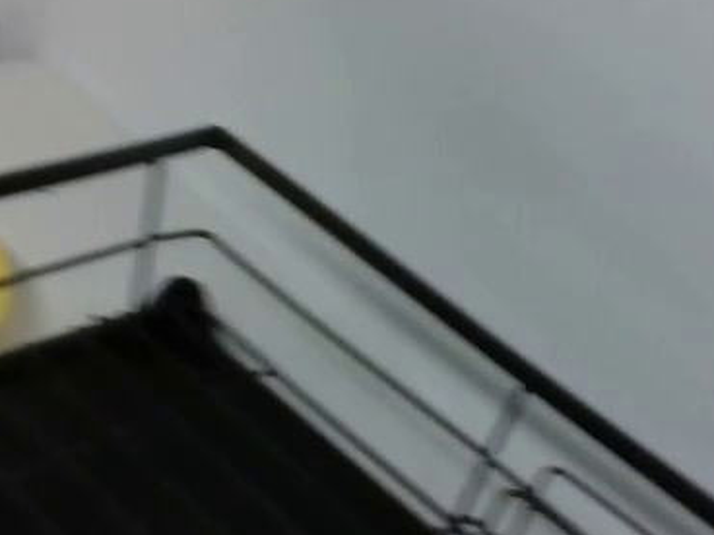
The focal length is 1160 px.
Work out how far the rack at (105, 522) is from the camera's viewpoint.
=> around 475 mm
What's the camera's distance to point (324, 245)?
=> around 674 mm
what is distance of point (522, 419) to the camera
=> around 582 mm
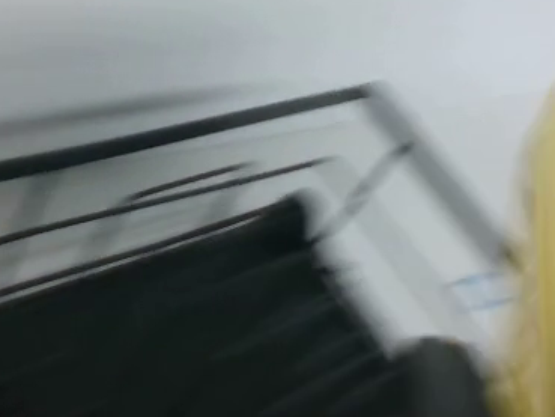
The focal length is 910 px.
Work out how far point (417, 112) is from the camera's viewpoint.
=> around 651 mm
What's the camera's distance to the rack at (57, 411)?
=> around 451 mm
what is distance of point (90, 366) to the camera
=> around 477 mm
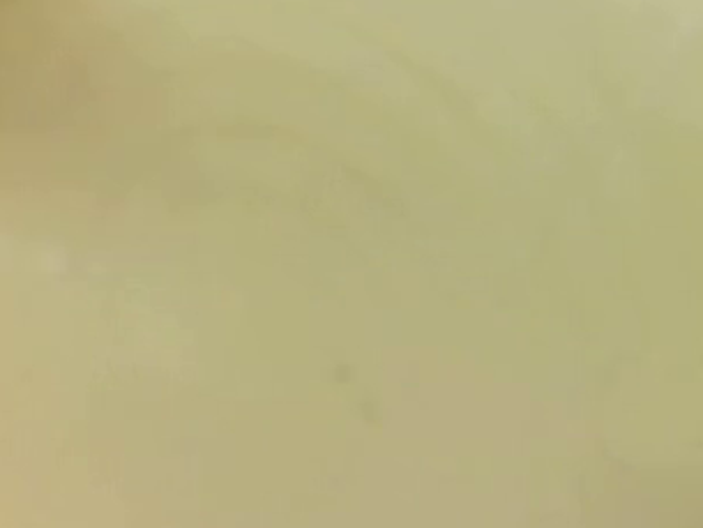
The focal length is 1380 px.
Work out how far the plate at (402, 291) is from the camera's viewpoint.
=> around 160 mm
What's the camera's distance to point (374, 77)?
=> around 154 mm
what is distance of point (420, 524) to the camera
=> around 167 mm
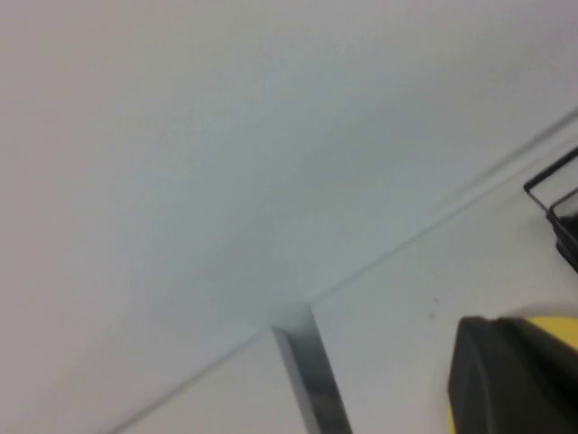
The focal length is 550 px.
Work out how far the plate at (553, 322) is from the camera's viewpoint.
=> around 543 mm
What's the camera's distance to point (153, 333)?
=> around 670 mm
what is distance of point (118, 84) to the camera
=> around 425 mm
